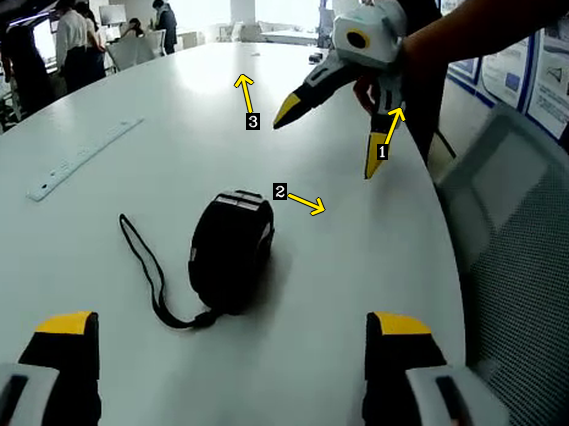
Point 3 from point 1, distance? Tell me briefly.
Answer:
Around 25.0 inches.
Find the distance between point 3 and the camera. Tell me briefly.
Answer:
Close to 29.4 inches.
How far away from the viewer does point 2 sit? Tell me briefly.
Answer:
Its depth is about 11.8 inches.
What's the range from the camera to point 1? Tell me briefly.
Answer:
Roughly 10.9 inches from the viewpoint.
